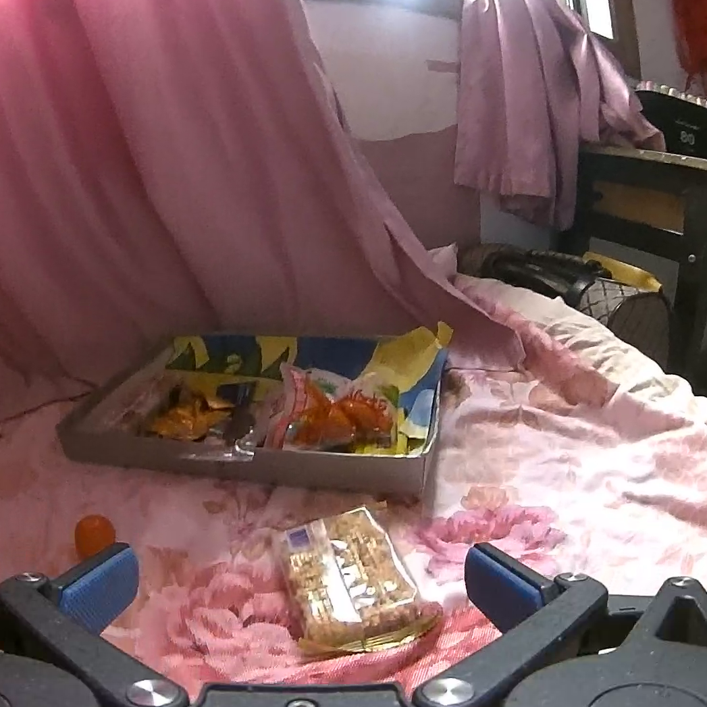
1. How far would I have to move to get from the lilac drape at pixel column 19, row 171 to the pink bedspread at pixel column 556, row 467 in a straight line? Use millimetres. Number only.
688
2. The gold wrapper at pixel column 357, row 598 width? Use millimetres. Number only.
74
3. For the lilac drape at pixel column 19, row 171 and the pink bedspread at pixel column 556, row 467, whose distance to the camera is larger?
lilac drape
